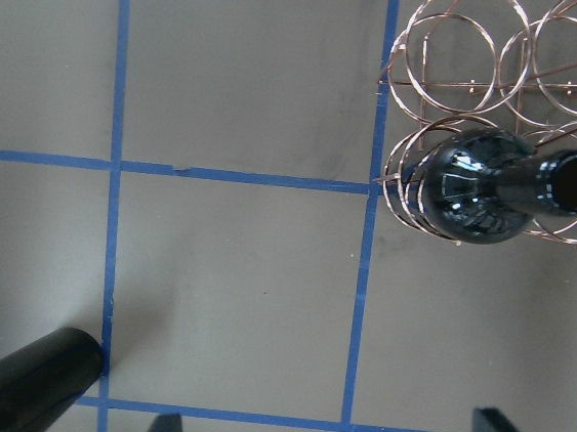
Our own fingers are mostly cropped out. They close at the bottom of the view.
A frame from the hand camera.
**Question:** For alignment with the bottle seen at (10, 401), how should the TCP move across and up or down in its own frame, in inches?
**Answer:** Move 8.2 inches left and 2.7 inches down.

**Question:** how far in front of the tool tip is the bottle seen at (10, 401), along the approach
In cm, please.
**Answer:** It's 16.9 centimeters.

